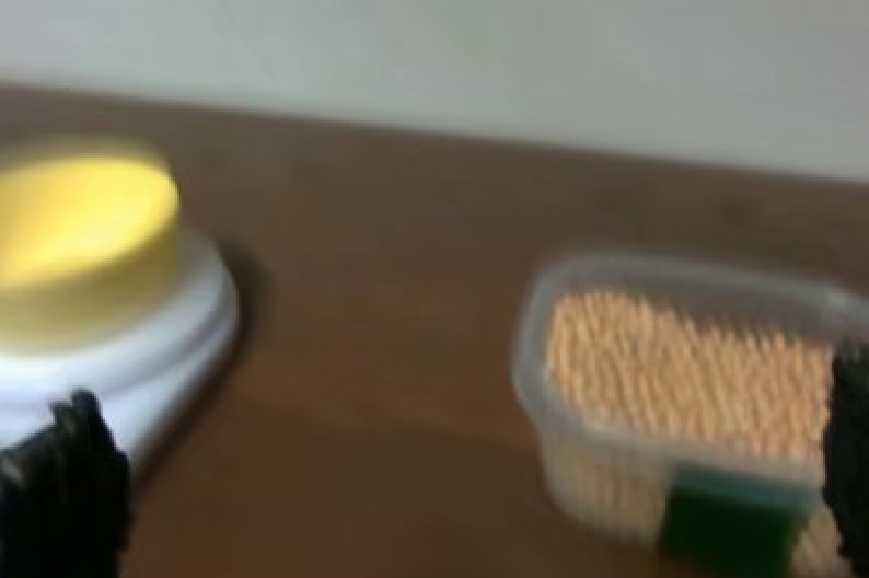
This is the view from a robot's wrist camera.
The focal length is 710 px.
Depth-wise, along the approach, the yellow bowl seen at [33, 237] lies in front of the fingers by 0.261 metres.
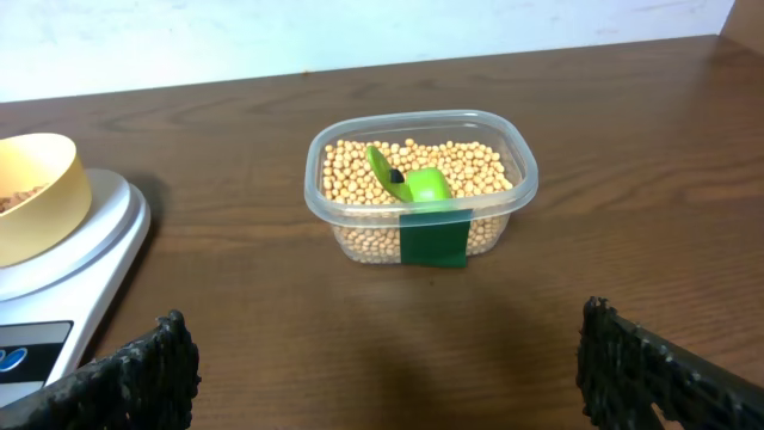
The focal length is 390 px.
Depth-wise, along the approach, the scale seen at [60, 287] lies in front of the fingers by 0.155 metres.
